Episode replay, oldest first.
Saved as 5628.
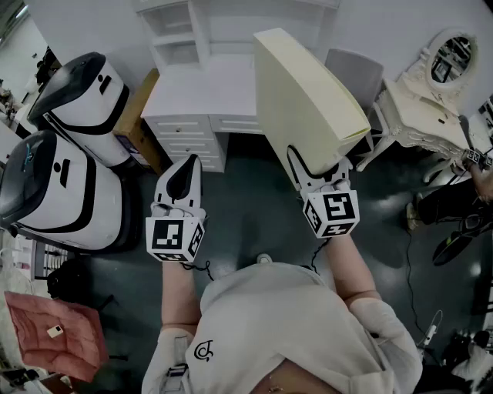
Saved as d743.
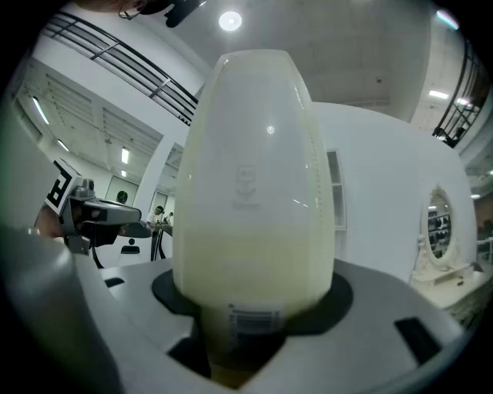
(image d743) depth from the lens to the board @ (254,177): 6.4 centimetres
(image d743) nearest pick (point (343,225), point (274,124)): point (274,124)
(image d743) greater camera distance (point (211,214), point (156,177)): point (156,177)
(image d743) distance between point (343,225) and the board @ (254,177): 86.6 centimetres
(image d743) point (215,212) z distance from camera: 6.3 centimetres
